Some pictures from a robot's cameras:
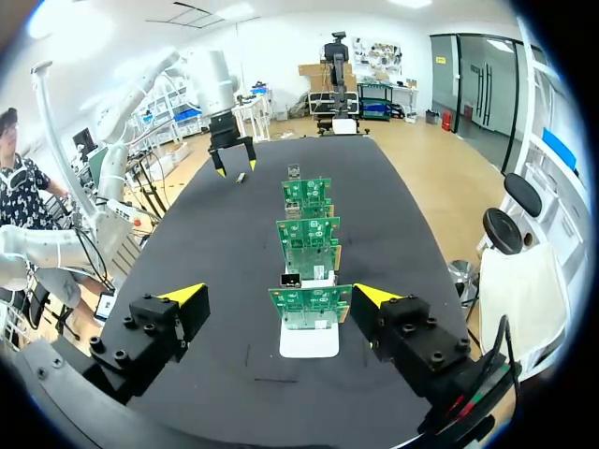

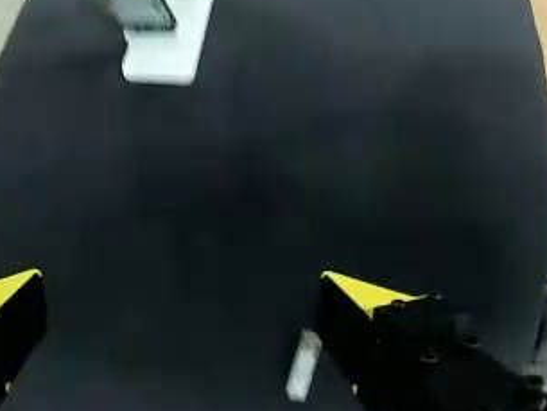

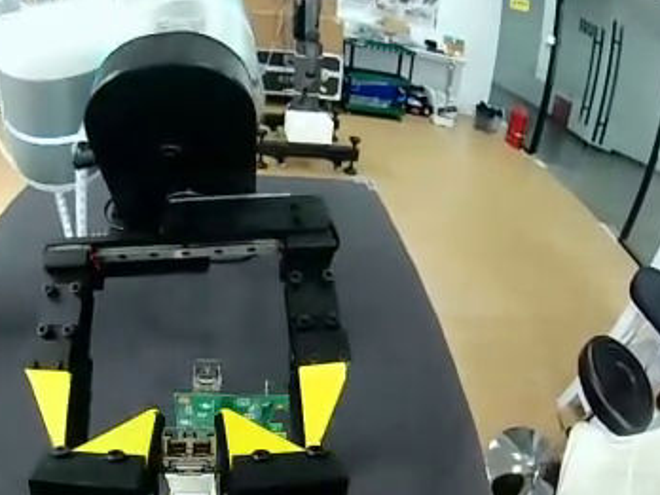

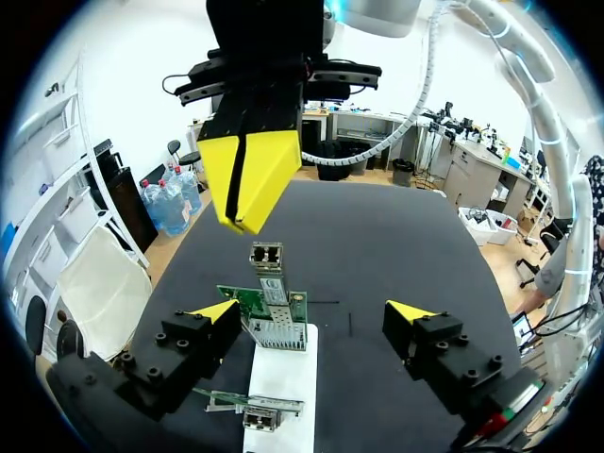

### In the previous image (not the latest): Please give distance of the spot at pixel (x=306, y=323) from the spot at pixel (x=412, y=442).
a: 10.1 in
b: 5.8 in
a

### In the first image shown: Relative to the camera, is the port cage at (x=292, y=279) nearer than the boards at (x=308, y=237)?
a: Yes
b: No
a

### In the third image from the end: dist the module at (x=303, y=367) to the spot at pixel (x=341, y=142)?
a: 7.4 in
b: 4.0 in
a

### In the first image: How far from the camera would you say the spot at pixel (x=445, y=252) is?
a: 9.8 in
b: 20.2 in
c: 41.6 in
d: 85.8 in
c

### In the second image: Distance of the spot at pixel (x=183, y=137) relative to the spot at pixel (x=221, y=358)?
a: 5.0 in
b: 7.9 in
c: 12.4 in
b

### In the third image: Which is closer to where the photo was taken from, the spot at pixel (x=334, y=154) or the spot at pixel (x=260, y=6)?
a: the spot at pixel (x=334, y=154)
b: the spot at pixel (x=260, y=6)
a

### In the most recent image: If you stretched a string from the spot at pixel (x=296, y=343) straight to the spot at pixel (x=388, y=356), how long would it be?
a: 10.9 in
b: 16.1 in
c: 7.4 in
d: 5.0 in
d

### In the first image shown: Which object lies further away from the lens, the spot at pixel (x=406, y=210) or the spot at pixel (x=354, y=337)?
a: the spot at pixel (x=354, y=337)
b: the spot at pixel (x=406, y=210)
b

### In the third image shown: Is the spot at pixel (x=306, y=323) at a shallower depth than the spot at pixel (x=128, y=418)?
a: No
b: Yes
b

